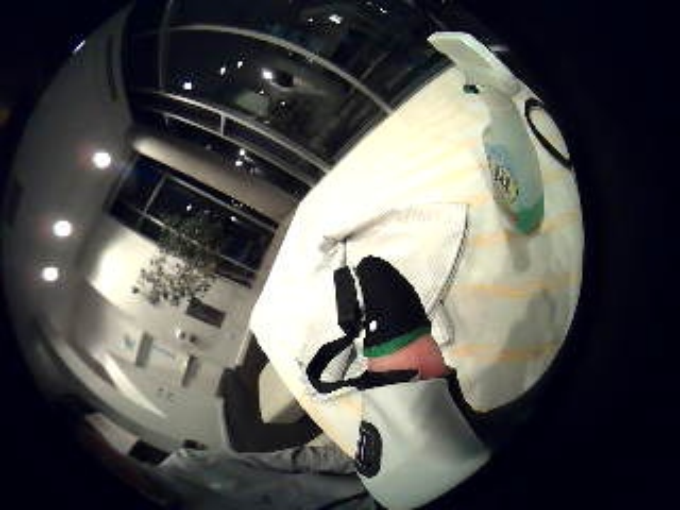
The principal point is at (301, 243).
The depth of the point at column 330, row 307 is 33.0 centimetres.
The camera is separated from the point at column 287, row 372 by 36.9 centimetres.
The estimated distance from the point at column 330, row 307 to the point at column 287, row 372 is 23.9 centimetres.
